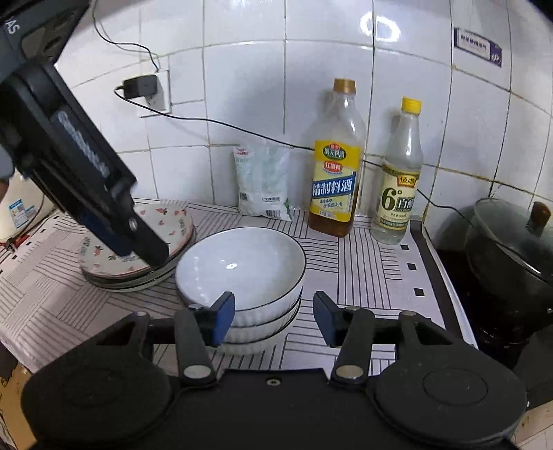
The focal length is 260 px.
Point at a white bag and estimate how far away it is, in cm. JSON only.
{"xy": [262, 166], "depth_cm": 44.4}
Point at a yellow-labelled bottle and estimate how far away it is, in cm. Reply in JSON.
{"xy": [340, 132], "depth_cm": 35.7}
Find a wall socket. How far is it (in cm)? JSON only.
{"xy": [160, 102], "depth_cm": 43.6}
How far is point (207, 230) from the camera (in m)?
0.459
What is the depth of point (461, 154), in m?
0.386
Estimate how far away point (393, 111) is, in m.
0.379
